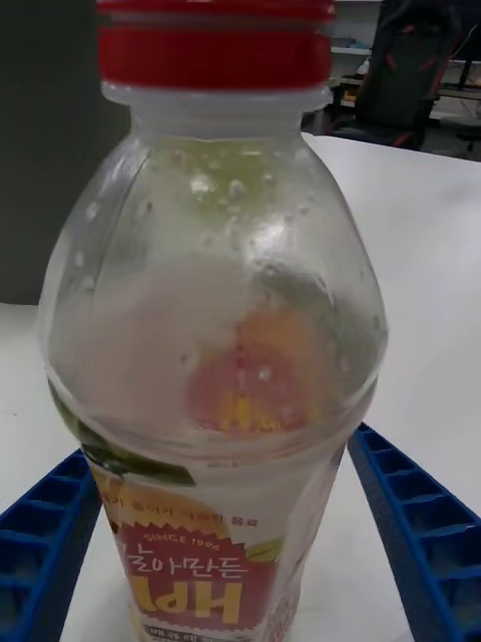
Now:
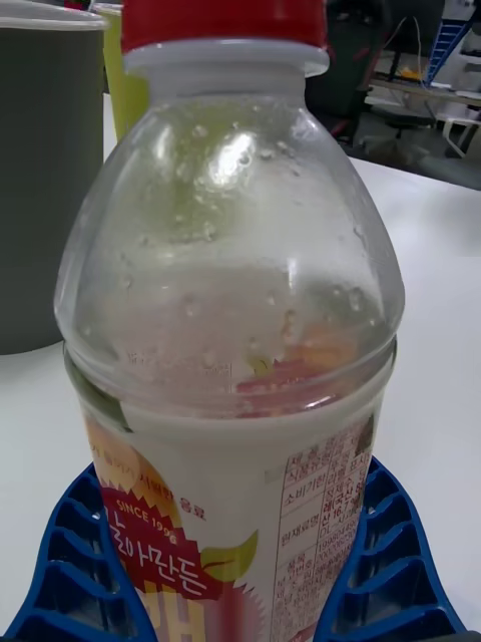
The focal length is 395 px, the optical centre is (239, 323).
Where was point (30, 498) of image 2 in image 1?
[35, 424]
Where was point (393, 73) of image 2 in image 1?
[463, 82]
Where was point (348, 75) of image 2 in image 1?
[412, 87]
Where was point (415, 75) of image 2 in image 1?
out of view
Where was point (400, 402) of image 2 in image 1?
[446, 366]
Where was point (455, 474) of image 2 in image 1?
out of view
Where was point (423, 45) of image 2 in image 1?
out of view
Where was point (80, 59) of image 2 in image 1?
out of view
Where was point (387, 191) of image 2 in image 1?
[446, 177]
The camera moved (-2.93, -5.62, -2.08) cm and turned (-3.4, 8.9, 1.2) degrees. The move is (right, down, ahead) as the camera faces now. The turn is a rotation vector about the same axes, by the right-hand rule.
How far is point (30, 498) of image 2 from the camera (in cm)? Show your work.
Match in image 1: (35, 424)
Lens distortion: small
Without the rotation = (35, 424) rotated by (3.4, -8.9, -1.2) degrees = (-44, 413)
Parallax in y = 413 - 498 = -85 px
Pixels from centre = 413 - 323 = 90 px
Depth = (focal length · move down - pixels from centre · move ahead) / parallax = (395 · (-5.62) - 90 · (-2.08)) / (-85) = (-2219.9 - (-187.2)) / (-85) = -2032.7 / (-85) = 23.9 cm
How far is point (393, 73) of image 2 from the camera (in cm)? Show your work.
Match in image 1: (463, 82)
Lens distortion: small
Without the rotation = (463, 82) rotated by (3.4, -8.9, -1.2) degrees = (390, 64)
Parallax in y = 64 - 73 = -9 px, too small to triangulate
Depth by eye ≈ 349.4 cm
